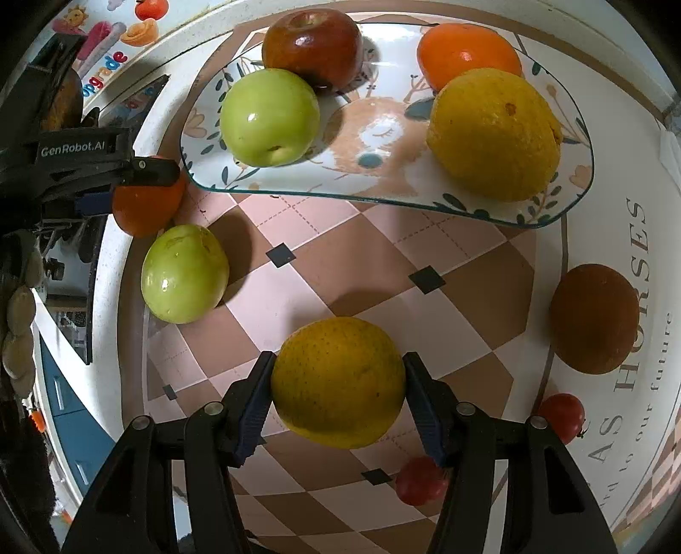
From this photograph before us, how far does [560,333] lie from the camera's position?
0.087 m

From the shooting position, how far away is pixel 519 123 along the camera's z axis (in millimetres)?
62

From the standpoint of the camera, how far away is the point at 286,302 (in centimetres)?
14.9

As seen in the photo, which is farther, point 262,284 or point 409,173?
point 262,284

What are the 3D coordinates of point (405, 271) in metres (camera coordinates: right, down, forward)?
(0.034, -0.009, 0.134)

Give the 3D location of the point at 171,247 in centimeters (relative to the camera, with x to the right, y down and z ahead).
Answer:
(-8.7, -2.2, 11.5)

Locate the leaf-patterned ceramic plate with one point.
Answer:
[566, 128]

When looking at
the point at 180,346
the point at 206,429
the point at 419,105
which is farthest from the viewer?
the point at 180,346

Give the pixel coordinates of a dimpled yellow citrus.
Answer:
[339,382]

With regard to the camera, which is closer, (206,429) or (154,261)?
(206,429)

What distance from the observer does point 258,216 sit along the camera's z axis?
15.7cm

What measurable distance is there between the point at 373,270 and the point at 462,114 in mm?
89

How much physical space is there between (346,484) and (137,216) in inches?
8.93

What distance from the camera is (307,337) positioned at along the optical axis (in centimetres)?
9.9

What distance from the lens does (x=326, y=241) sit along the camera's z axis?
5.72 inches

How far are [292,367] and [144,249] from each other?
0.192m

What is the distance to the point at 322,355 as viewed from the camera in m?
0.092

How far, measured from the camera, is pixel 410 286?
0.437 ft

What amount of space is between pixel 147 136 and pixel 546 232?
388 millimetres
